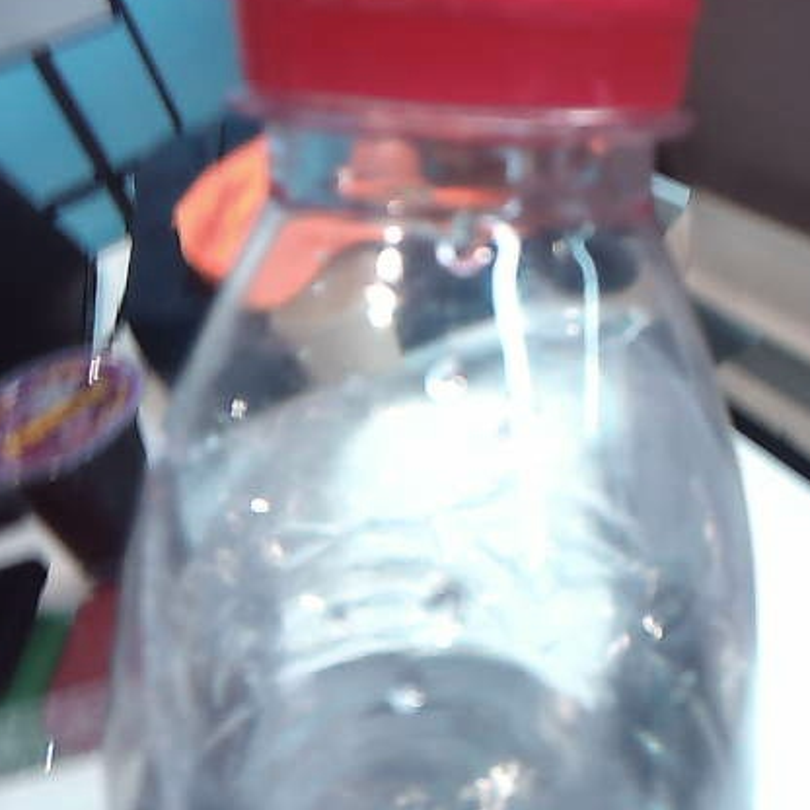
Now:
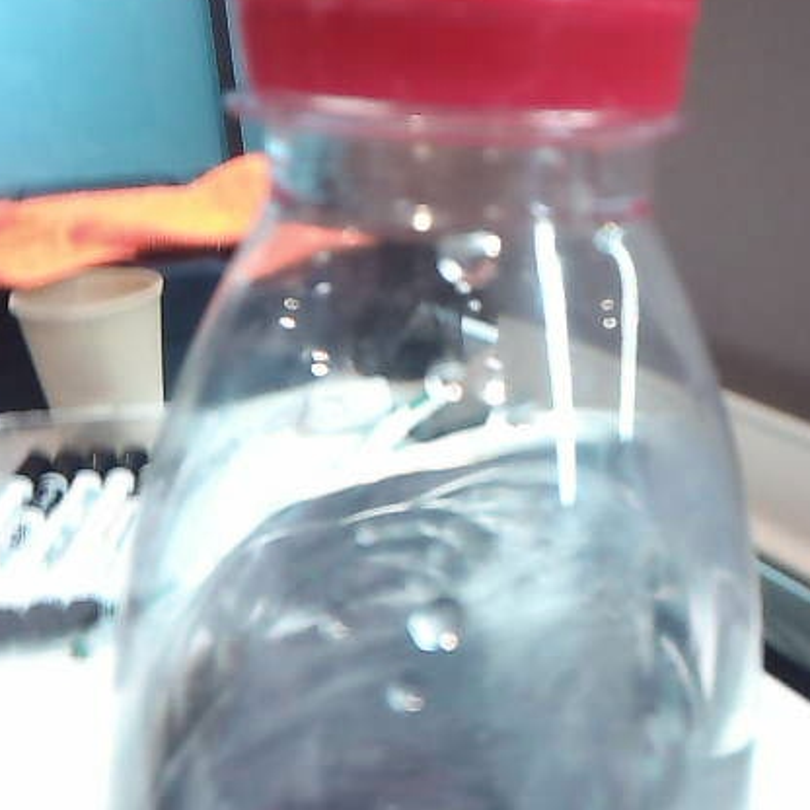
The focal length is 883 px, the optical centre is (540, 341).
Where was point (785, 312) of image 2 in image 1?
out of view
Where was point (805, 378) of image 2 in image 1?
out of view
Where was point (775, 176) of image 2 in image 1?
out of view
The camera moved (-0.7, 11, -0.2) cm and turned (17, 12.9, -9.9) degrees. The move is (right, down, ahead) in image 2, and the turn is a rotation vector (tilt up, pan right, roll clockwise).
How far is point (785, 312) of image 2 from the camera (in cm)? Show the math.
In image 1: out of view, so can't triangulate
Depth ≈ 45.1 cm
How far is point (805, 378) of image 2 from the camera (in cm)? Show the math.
In image 1: out of view, so can't triangulate
Depth ≈ 45.1 cm
